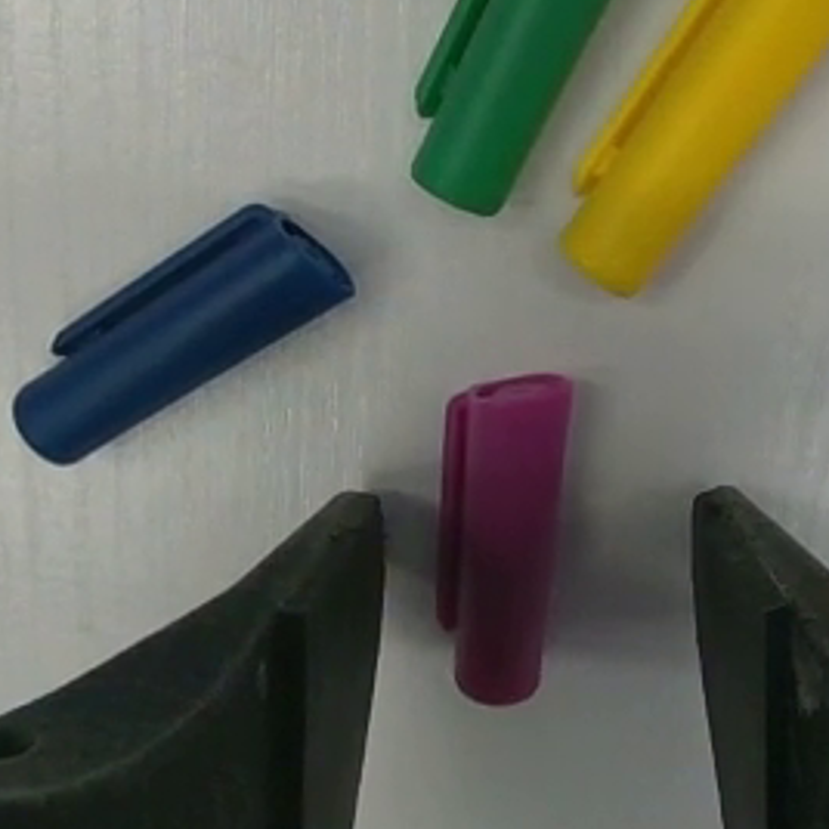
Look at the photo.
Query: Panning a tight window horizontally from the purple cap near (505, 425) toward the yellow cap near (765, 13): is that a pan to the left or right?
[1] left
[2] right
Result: 2
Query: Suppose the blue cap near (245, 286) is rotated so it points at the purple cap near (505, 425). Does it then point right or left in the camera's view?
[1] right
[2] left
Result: 1
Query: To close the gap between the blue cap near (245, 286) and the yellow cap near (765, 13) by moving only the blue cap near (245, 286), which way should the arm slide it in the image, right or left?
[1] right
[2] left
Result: 1
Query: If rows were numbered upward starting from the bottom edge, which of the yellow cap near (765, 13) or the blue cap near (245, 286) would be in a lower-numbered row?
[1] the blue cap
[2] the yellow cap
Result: 1
